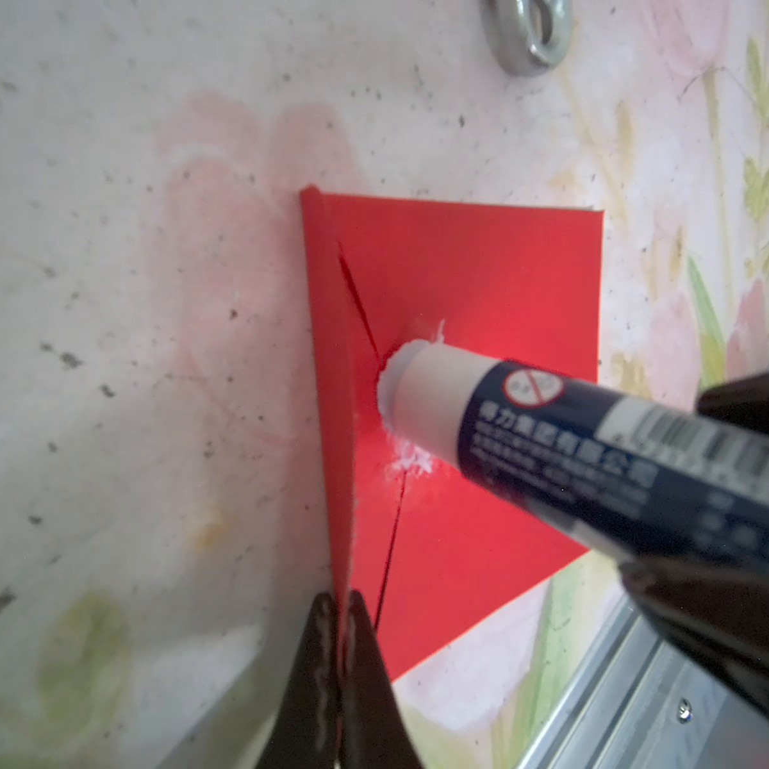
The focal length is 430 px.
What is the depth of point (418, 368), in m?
0.093
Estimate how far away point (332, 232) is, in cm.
8.5
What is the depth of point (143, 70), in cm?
7.0
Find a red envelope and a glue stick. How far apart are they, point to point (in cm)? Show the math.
Red envelope: pixel (412, 265), depth ~ 10.2 cm
Glue stick: pixel (647, 479), depth ~ 6.0 cm
Offset in the image plane ~ 4.6 cm
Depth offset = 10.2 - 6.0 = 4.2 cm
Total distance = sqrt(offset in the image plane**2 + depth offset**2) = sqrt(4.6**2 + 4.2**2) = 6.2 cm
